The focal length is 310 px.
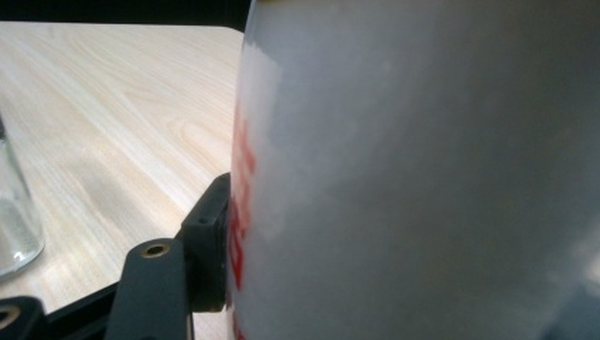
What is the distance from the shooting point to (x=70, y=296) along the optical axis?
0.462 ft

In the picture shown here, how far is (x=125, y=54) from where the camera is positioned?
0.42 metres

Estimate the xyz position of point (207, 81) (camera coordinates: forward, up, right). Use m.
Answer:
(0.392, 0.113, -0.118)

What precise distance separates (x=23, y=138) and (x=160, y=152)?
0.10 meters

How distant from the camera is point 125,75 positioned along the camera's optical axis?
359 millimetres

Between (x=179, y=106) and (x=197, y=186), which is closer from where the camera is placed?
(x=197, y=186)

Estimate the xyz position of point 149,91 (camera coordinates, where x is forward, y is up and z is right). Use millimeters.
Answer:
(338, 86, -166)

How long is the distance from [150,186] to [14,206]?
0.08 meters

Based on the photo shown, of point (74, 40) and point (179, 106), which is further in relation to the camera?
point (74, 40)

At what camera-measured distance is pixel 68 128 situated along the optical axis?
25.2 cm

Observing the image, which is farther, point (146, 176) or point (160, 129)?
point (160, 129)

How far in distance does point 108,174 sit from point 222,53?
350 mm

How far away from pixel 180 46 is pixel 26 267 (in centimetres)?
42.9

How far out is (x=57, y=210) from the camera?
181mm

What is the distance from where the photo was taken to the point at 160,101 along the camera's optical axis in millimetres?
322

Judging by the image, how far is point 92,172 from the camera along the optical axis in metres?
0.21

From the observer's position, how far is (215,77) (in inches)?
16.17

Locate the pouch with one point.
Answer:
(425, 170)
